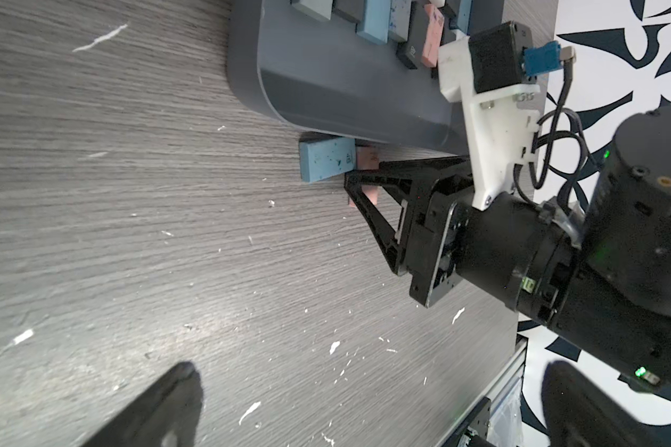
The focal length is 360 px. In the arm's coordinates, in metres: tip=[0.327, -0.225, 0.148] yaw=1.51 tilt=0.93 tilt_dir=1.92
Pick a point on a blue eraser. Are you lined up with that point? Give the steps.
Blue eraser: at (324, 158)
Where the gripper would land if it went straight down: (159, 267)
Error right in the image ≈ 0.103 m
Error up in the image ≈ 0.044 m
Image right, in the arm's axes = (cos(yaw), sin(yaw)) = (cos(1.51), sin(1.51)) = (0.061, 0.998)
Image up, in the arm's axes = (-sin(yaw), cos(yaw)) = (-0.998, 0.061)
Move = error right * image right + error up * image up = 0.103 * (0.061, 0.998) + 0.044 * (-0.998, 0.061) = (-0.038, 0.105) m
Goal = tip + move = (0.327, -0.225) + (-0.038, 0.105) = (0.289, -0.120) m
Length of the move = sqrt((-0.038)^2 + 0.105^2) = 0.112 m
Lined up (within 0.02 m)? 0.112 >= 0.02, so no
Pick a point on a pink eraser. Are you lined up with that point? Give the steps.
Pink eraser: at (367, 155)
Where the gripper would land if it went straight down: (159, 267)
Error right in the image ≈ 0.156 m
Error up in the image ≈ 0.043 m
Image right, in the arm's axes = (cos(yaw), sin(yaw)) = (cos(1.51), sin(1.51)) = (0.061, 0.998)
Image up, in the arm's axes = (-sin(yaw), cos(yaw)) = (-0.998, 0.061)
Move = error right * image right + error up * image up = 0.156 * (0.061, 0.998) + 0.043 * (-0.998, 0.061) = (-0.033, 0.158) m
Goal = tip + move = (0.327, -0.225) + (-0.033, 0.158) = (0.294, -0.067) m
Length of the move = sqrt((-0.033)^2 + 0.158^2) = 0.161 m
Lined up (within 0.02 m)? 0.161 >= 0.02, so no
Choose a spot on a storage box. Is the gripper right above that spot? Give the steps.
Storage box: at (329, 97)
Where the gripper would land if it went straight down: (159, 267)
Error right in the image ≈ 0.115 m
Error up in the image ≈ 0.083 m
Image right, in the arm's axes = (cos(yaw), sin(yaw)) = (cos(1.51), sin(1.51)) = (0.061, 0.998)
Image up, in the arm's axes = (-sin(yaw), cos(yaw)) = (-0.998, 0.061)
Move = error right * image right + error up * image up = 0.115 * (0.061, 0.998) + 0.083 * (-0.998, 0.061) = (-0.076, 0.120) m
Goal = tip + move = (0.327, -0.225) + (-0.076, 0.120) = (0.251, -0.105) m
Length of the move = sqrt((-0.076)^2 + 0.120^2) = 0.142 m
Lined up (within 0.02 m)? 0.142 >= 0.02, so no
